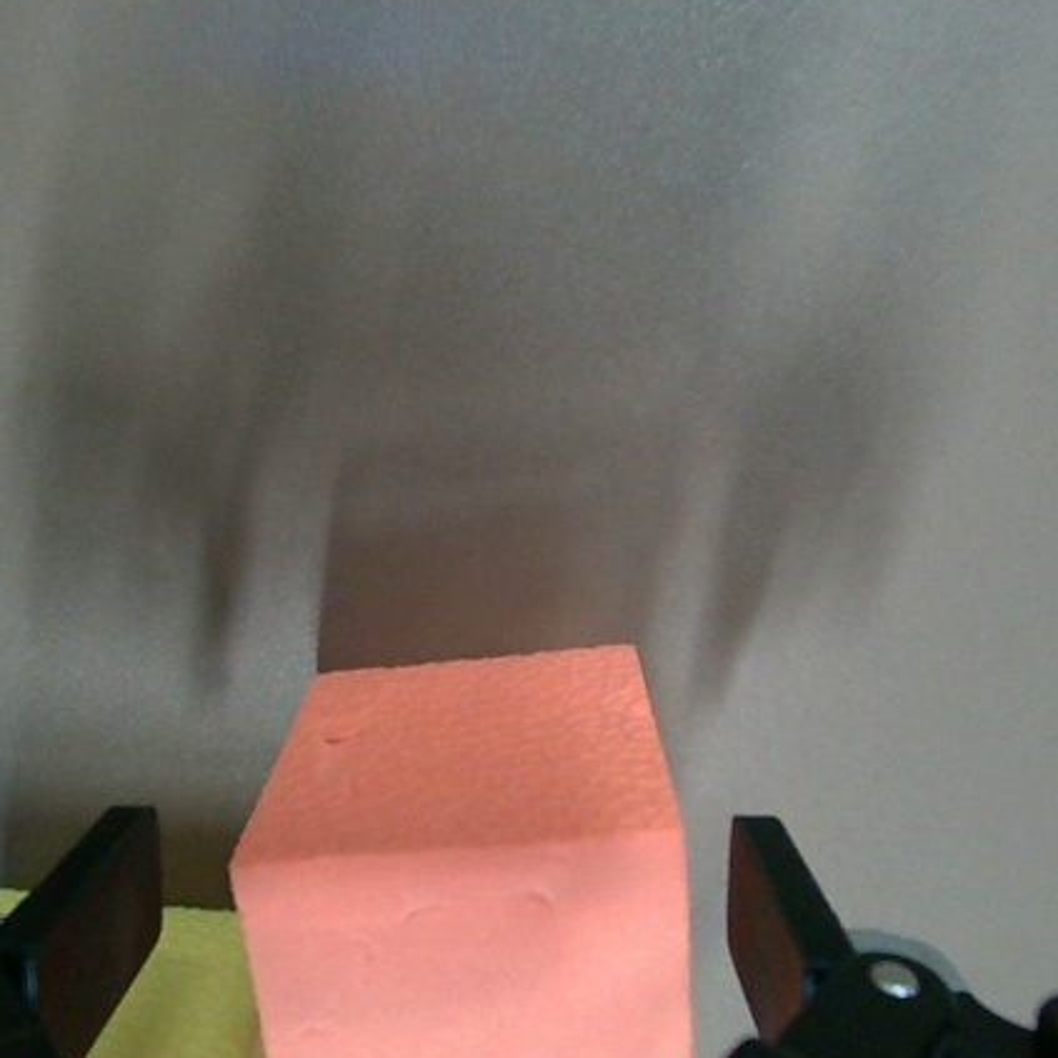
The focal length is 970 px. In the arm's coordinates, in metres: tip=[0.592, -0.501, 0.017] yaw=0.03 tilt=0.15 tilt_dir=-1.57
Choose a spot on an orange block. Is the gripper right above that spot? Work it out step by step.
Orange block: pixel (463, 864)
Spot straight below the gripper: (447, 865)
Gap right in the picture ≈ 0.005 m
Gap up in the picture ≈ 0.028 m
Picture right, in the arm's axes = (cos(yaw), sin(yaw)) = (cos(0.03), sin(0.03)) = (1.000, 0.030)
Picture up, in the arm's axes = (-sin(yaw), cos(yaw)) = (-0.030, 1.000)
Move = gap right × picture right + gap up × picture up = 0.005 × (1.000, 0.030) + 0.028 × (-0.030, 1.000) = (0.004, 0.028) m
Target = tip + move = (0.592, -0.501) + (0.004, 0.028) = (0.596, -0.473) m
Length of the move = √(0.004² + 0.028²) = 0.028 m
Lined up (within 0.02 m)? 0.028 ≥ 0.02, so no
